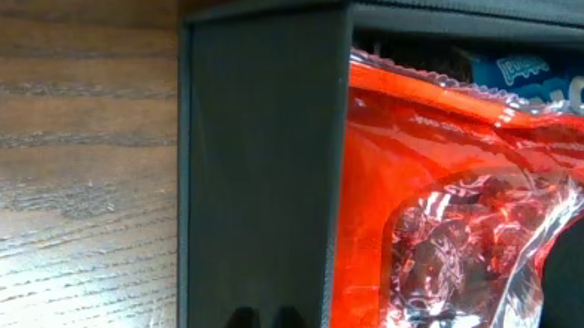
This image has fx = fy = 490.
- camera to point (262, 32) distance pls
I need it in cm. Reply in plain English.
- Point (262, 32) sits 10.5 cm from the camera.
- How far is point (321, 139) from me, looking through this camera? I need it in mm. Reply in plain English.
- The distance between the lens and point (321, 139) is 89 mm.
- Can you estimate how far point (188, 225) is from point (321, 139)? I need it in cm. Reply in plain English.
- The straight-line distance between point (321, 139) and point (188, 225) is 8.4 cm.
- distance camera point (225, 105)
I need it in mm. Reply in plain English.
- Point (225, 105) sits 125 mm from the camera.
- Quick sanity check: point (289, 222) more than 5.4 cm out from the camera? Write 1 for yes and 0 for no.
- 1
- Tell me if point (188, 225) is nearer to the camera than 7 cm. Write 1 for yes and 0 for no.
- 0
